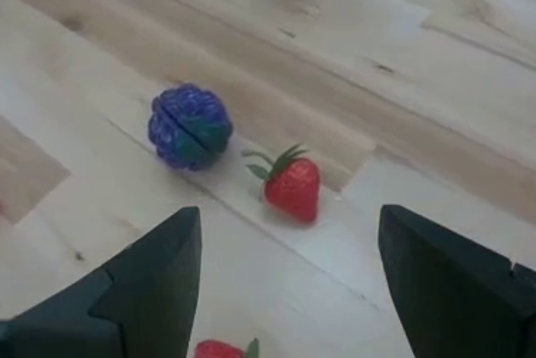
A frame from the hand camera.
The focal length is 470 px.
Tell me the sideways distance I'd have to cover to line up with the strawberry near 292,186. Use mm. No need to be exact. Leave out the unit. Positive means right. 14
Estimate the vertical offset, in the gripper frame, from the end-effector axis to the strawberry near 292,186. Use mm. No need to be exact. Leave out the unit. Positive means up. -55
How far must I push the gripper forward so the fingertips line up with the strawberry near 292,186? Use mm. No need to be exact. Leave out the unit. 132
